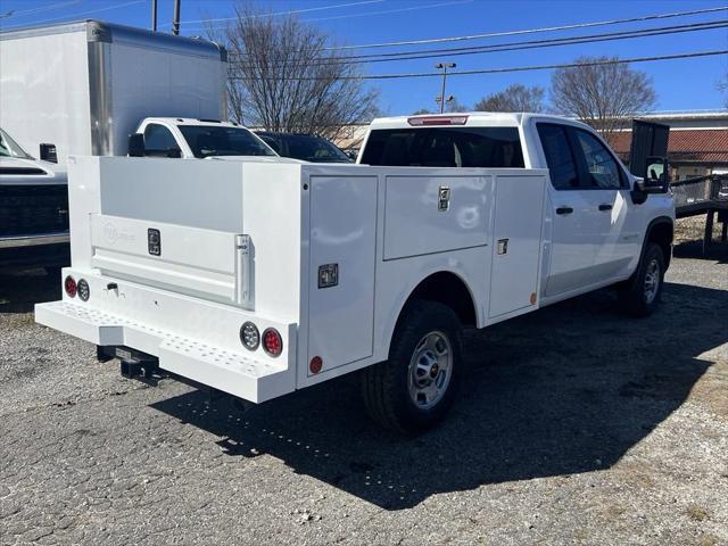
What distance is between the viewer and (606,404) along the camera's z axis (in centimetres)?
516

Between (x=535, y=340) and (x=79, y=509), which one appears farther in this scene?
(x=535, y=340)

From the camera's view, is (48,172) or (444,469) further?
(48,172)

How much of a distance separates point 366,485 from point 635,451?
1.75 metres

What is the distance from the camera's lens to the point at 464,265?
4469mm

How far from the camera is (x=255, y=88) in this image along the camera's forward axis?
89.6 feet

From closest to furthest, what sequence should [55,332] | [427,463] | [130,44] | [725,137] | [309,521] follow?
[309,521] < [427,463] < [55,332] < [130,44] < [725,137]

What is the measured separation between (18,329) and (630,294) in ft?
20.8

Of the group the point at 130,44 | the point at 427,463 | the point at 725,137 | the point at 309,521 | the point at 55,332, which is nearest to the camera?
the point at 309,521

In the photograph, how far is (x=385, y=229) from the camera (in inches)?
149

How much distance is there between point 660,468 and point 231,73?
2573 cm

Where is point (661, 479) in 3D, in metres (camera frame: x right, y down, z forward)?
(1.70, 1.18, 4.00)

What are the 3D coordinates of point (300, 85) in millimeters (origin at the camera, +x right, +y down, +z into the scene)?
(-2481, -7354, 27453)

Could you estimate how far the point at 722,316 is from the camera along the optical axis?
27.0 ft

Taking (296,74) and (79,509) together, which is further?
(296,74)

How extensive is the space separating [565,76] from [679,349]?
52049mm

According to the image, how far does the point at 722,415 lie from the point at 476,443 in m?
1.91

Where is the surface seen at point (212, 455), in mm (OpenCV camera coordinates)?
(-912, 1096, 4195)

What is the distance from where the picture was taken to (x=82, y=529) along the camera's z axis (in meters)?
3.36

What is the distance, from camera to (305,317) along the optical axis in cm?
339

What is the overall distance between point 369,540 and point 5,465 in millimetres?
2175

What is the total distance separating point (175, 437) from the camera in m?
4.42

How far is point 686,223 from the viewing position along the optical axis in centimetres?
1927
